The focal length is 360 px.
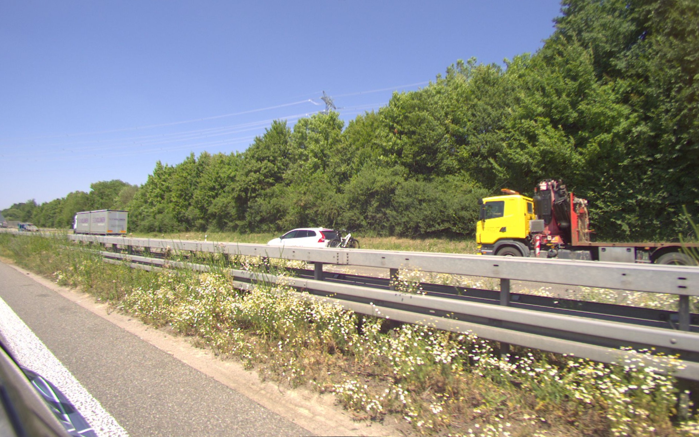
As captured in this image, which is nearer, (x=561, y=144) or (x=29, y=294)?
(x=29, y=294)

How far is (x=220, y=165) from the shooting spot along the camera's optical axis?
55144 mm

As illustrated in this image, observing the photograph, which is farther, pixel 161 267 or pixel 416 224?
pixel 416 224

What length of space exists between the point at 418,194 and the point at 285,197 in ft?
61.2

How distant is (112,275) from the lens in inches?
331

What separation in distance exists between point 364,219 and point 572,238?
21.5 meters

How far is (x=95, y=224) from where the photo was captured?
53923 mm

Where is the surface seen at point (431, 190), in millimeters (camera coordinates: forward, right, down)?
(28078, 6787, -2010)

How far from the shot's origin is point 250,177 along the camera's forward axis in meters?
44.6

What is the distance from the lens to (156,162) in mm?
68314

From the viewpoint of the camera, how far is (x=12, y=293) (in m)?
8.30

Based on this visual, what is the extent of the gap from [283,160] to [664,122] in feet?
135

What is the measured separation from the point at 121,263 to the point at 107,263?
370 millimetres

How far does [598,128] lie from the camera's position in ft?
72.1

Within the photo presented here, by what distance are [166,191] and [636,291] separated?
7188 centimetres

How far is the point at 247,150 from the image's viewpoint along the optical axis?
5207 cm

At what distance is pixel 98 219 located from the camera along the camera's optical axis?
51984 millimetres

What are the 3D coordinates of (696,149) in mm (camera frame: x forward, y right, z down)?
(18230, 17667, -3316)

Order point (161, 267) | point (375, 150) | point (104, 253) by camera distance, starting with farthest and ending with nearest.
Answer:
point (375, 150) → point (104, 253) → point (161, 267)

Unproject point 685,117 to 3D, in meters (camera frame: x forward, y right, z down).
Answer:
(17.74, 16.67, -4.76)

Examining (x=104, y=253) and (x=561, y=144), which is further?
(x=561, y=144)

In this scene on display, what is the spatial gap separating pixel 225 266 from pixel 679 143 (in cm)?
2286

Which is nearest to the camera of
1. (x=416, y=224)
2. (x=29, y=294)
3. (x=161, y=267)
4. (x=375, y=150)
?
(x=161, y=267)
